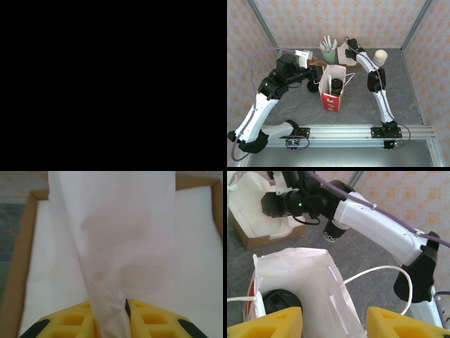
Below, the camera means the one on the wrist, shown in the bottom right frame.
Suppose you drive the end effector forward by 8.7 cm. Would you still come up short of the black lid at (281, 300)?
yes
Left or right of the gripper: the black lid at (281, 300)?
left
